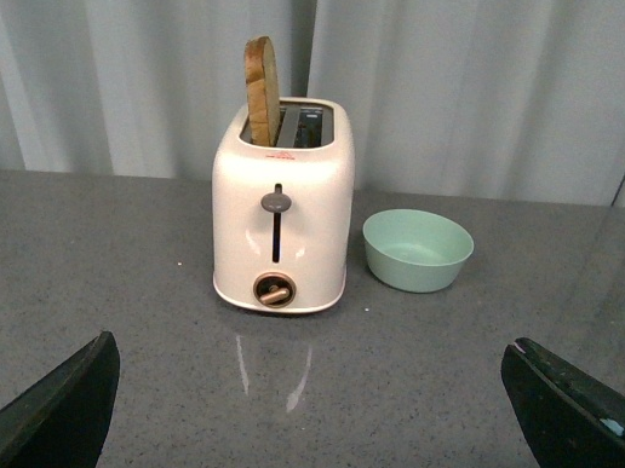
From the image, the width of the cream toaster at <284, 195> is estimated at 0.119 metres.
